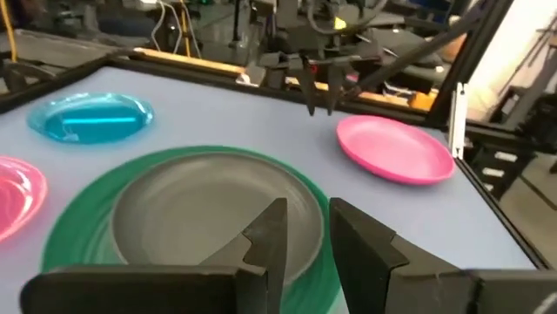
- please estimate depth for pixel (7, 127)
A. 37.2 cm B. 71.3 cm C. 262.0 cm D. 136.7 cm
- A. 37.2 cm
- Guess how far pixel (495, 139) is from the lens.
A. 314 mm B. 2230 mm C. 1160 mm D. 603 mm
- D. 603 mm
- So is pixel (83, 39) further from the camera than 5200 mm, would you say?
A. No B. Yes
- A. No
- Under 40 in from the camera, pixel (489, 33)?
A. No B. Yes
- B. Yes
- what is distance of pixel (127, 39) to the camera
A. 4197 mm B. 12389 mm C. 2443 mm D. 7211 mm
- C. 2443 mm
